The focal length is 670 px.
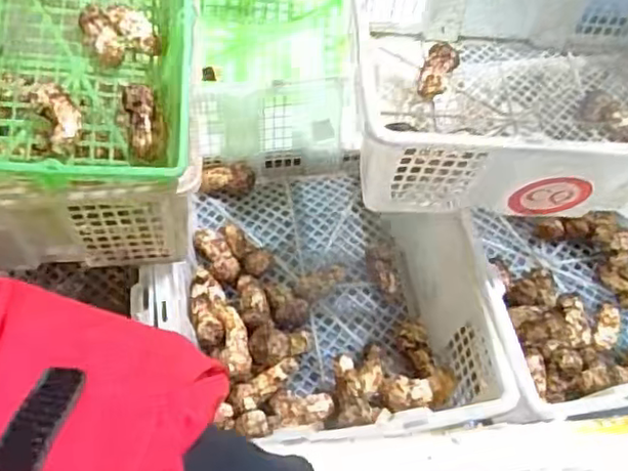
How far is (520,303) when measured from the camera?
2.883 ft

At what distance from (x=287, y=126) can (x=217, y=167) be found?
0.383 feet

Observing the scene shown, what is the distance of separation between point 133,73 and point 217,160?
0.923 feet

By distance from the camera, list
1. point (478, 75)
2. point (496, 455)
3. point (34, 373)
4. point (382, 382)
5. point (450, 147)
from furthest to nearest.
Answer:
point (478, 75) > point (382, 382) > point (450, 147) > point (496, 455) > point (34, 373)

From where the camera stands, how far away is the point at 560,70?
0.900m

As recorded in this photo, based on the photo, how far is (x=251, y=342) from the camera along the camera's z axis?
76.8cm

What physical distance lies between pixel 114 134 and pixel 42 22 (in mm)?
153

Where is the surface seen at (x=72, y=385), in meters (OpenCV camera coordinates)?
(-0.091, 0.057, 0.251)

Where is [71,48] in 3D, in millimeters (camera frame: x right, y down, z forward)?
(-251, -194, 689)

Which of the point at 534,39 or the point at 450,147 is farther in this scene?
the point at 534,39

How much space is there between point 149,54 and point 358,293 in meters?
0.403

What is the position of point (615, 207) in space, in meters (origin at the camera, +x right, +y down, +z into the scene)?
(0.351, -0.033, 0.775)

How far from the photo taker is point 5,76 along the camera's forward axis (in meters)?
0.673

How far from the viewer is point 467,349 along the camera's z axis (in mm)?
770

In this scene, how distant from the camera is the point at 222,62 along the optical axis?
1.012 m

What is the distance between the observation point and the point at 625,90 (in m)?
0.892

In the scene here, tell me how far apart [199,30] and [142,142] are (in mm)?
441

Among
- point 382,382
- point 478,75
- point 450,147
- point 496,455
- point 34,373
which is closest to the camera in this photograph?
point 34,373

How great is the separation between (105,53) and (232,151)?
0.993ft

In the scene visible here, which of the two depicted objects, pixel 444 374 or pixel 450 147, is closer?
pixel 450 147

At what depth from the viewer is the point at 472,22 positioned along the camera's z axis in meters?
0.897

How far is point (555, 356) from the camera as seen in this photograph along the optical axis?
32.23 inches

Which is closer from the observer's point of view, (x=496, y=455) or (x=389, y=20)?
(x=496, y=455)
